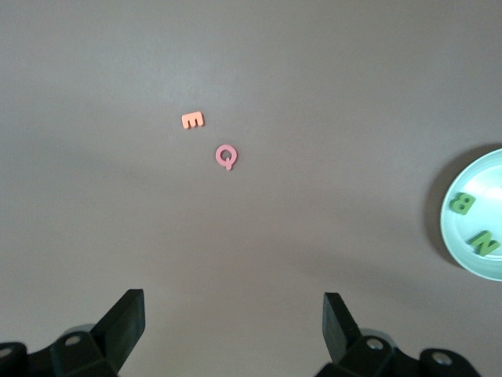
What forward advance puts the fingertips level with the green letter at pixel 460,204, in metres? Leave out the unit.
0.287
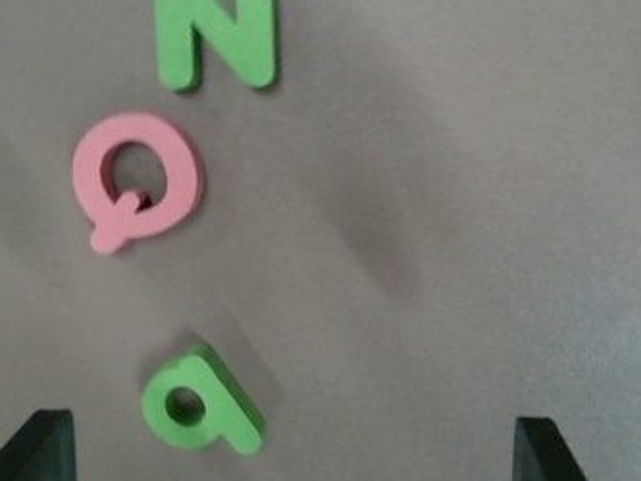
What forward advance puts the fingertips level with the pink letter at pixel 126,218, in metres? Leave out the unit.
0.034
